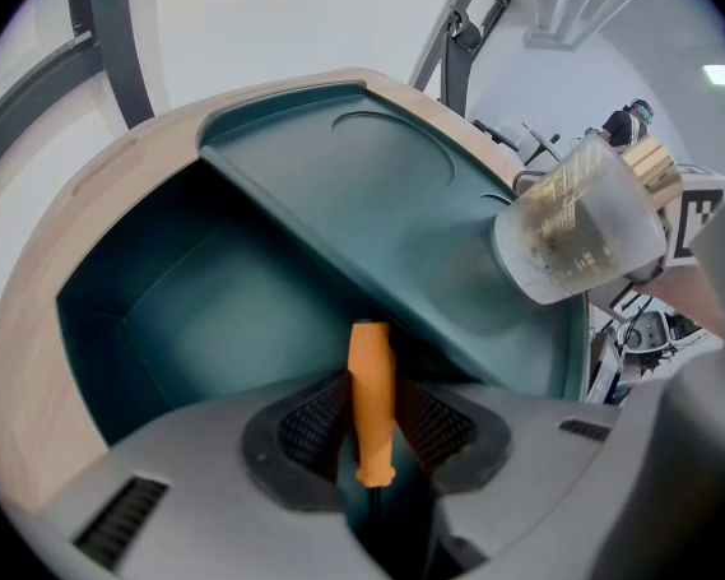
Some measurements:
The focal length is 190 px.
I'm checking: the point at [312, 174] further than 20 centimeters from the camera? Yes or no? no
What's the depth to the green box at [381, 199], in cm? 7.8
The green box at [381, 199] and the screwdriver at [371, 391]: distance, in cm? 9.5
Tell me the distance between the point at [405, 408] and the point at [495, 400]. Use cm. 4.6
How far is the point at [312, 174] from the point at [349, 168], in cm? 1.8
Find the distance between the point at [326, 383] and the camera. Use cm. 8.1
